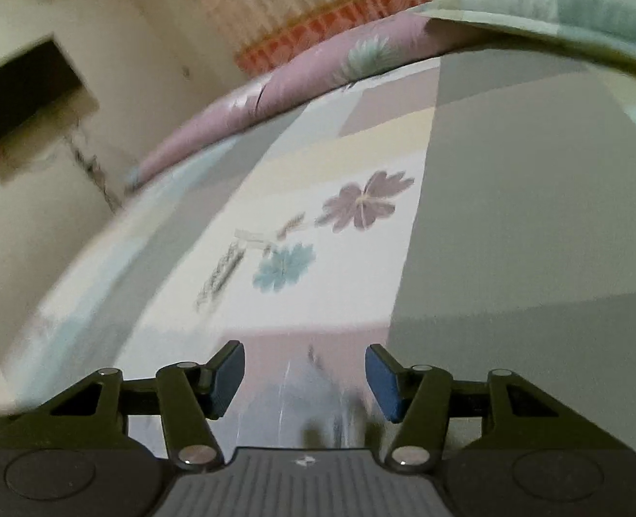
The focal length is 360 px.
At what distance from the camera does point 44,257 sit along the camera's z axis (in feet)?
4.60

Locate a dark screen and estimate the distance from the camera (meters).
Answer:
(22, 98), 1.237 meters

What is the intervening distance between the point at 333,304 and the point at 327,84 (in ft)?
2.26

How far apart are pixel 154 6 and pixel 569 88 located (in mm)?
2961

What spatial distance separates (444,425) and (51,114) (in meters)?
2.21

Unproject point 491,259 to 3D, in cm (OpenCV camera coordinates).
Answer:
(11.8, 0.1, 22.6)

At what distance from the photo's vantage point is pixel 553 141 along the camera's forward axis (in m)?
0.27

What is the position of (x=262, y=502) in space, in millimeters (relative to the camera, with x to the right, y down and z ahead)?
(-8, 37, 45)

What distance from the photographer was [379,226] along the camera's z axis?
0.33 metres

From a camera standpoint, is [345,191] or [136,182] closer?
[345,191]

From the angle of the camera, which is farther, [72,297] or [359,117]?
[72,297]

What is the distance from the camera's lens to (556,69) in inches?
14.35

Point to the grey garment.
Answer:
(313, 394)

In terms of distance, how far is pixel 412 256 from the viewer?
0.892 ft

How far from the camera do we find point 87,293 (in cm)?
68.7

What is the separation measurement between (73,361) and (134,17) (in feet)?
8.64

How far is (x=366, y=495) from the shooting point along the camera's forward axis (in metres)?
0.05

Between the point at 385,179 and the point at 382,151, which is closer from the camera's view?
the point at 385,179

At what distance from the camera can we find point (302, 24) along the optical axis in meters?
2.08
